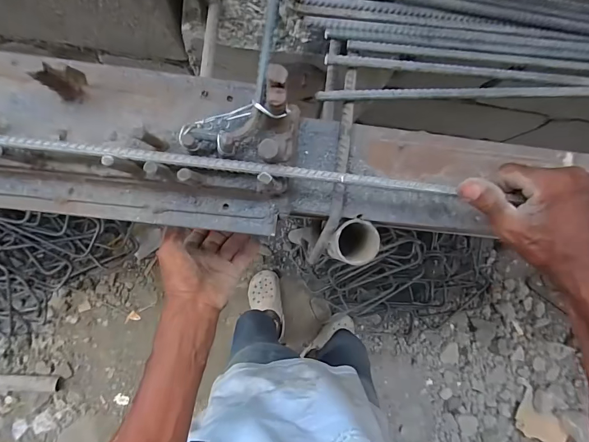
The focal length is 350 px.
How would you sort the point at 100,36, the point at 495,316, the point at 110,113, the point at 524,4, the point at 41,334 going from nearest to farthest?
the point at 110,113
the point at 524,4
the point at 100,36
the point at 41,334
the point at 495,316

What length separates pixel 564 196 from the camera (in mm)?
284

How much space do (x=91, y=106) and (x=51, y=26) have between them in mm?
332

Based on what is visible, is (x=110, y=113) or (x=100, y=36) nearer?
(x=110, y=113)

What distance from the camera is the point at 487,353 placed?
51.60 inches

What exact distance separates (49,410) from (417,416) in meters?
1.246

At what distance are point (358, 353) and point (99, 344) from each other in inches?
35.44

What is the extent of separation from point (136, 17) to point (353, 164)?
368 millimetres

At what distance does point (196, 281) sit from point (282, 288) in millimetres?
889

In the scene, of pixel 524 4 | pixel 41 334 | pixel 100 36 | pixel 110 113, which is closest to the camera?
pixel 110 113

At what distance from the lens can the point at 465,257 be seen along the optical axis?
1.280 m

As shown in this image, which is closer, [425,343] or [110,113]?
[110,113]

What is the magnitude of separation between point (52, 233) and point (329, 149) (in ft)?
3.426

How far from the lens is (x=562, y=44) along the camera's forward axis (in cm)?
36.2

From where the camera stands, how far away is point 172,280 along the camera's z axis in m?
0.381

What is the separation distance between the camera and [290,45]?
0.487m

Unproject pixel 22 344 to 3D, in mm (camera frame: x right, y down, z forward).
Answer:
(-881, 398, 1138)

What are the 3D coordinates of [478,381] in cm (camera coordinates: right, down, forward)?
(68.5, 59.7, 130.9)

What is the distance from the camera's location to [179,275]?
1.257 feet

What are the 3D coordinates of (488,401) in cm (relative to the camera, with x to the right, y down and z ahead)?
(72.4, 67.4, 131.2)

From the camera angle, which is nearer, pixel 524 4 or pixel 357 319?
pixel 524 4

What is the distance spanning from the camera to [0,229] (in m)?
1.025

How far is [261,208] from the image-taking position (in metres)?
0.357
